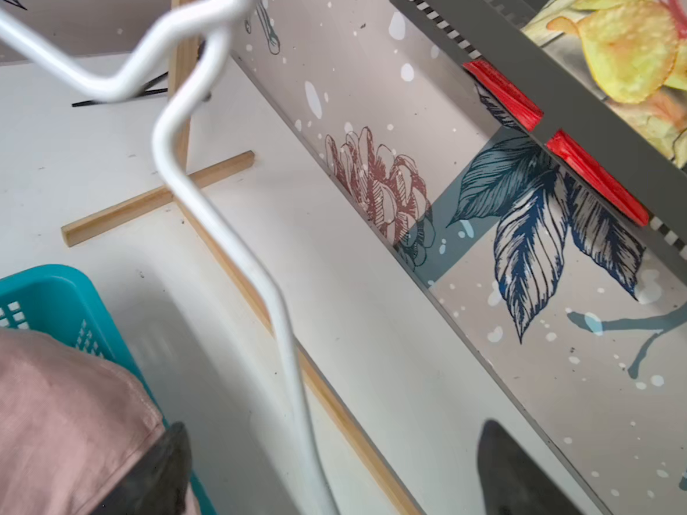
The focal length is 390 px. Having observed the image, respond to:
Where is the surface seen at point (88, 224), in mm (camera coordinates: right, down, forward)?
(-298, -37, 445)

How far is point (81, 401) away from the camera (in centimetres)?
22.7

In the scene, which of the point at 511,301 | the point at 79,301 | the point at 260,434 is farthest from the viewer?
the point at 511,301

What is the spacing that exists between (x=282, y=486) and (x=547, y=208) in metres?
0.436

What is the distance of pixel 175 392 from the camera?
0.418 m

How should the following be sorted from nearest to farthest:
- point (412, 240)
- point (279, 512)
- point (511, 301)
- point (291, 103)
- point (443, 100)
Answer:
point (279, 512)
point (443, 100)
point (511, 301)
point (412, 240)
point (291, 103)

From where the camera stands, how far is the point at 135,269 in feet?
1.509

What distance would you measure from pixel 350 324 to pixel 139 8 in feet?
2.035

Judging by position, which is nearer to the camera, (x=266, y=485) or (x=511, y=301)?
(x=266, y=485)

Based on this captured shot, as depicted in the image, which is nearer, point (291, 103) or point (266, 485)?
point (266, 485)

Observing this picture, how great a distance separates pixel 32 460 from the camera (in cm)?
20.4

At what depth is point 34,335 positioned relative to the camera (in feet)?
0.815

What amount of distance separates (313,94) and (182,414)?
1.699ft

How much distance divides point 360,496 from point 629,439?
0.377m

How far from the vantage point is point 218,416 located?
42.5 centimetres

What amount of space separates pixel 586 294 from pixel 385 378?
27.9 centimetres

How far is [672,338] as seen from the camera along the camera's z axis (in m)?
0.480

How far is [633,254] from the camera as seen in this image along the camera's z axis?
47.1 centimetres

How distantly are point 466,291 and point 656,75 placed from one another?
1.307 feet

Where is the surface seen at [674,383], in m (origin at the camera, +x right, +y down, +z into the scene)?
(0.396, 0.138, 0.498)

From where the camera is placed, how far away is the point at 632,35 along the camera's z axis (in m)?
0.272

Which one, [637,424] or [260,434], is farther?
[637,424]

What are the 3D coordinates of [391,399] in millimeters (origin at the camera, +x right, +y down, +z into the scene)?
(59, 164, 517)
